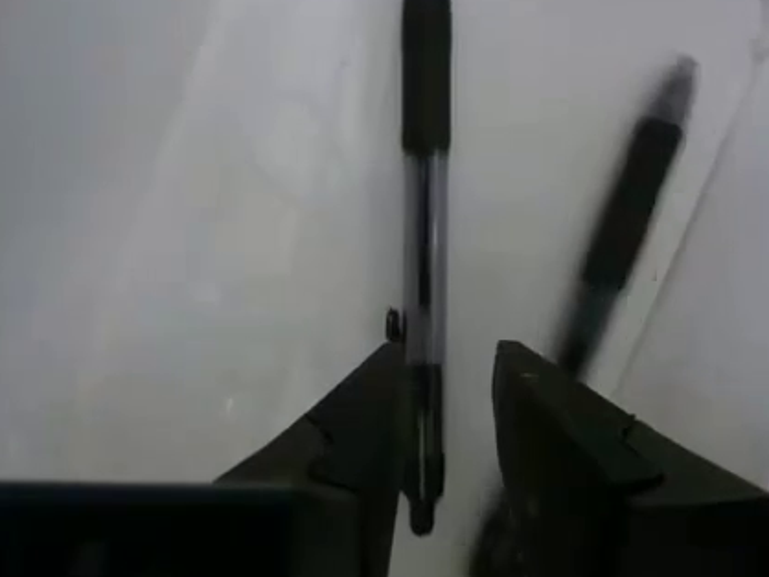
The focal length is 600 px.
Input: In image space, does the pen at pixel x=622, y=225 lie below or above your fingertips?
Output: Above.
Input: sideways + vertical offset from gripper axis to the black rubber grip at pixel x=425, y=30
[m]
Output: 0.004 left, 0.059 up
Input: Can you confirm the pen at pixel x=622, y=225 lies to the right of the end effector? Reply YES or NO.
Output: YES.
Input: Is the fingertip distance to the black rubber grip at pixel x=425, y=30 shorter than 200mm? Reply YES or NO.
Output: YES.
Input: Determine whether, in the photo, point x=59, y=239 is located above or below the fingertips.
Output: Above.
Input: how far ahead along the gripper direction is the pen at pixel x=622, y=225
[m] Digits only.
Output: 0.041
